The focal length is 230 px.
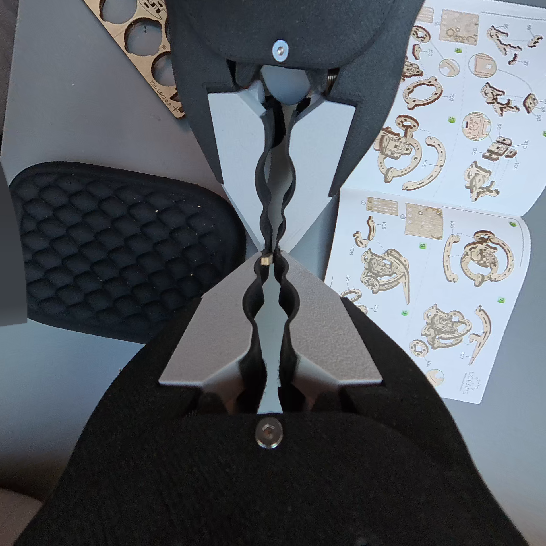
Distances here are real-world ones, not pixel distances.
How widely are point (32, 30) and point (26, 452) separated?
1.120 feet

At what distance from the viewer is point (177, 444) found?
1.90 inches

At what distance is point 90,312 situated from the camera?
16.9 cm

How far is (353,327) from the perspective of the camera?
0.081m

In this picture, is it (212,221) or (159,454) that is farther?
(212,221)

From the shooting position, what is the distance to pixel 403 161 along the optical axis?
0.543 ft

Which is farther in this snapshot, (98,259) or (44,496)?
(44,496)

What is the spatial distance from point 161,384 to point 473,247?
0.213 m

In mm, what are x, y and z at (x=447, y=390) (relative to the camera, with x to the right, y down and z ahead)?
(139, 93, 182)

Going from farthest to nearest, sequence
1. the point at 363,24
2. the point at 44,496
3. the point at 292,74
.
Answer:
1. the point at 44,496
2. the point at 292,74
3. the point at 363,24

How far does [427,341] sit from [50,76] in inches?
14.22

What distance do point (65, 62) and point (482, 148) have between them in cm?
32.0

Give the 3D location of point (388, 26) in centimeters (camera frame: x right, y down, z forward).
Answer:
(3.8, -8.2, 7.6)

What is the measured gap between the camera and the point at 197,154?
0.181 metres

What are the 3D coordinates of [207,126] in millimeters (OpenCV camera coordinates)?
(-31, -68, 107)

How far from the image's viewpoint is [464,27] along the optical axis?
0.552 feet

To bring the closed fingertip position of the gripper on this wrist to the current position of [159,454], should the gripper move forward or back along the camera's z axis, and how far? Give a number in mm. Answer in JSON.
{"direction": "back", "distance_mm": 106}

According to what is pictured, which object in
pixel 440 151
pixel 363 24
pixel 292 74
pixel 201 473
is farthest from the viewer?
pixel 440 151

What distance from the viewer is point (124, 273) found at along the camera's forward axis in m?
0.169

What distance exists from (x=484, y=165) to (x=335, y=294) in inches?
6.49

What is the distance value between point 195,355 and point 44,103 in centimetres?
24.9

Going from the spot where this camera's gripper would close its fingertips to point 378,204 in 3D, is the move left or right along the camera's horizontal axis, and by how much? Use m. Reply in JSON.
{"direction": "right", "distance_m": 0.082}

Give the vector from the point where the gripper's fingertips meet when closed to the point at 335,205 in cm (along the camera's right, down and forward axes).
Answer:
(5.1, -4.0, 2.7)

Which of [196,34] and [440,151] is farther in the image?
[440,151]

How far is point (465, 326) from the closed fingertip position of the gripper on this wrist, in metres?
0.160

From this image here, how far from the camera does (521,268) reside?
0.548 feet

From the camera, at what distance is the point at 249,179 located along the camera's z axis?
121 millimetres
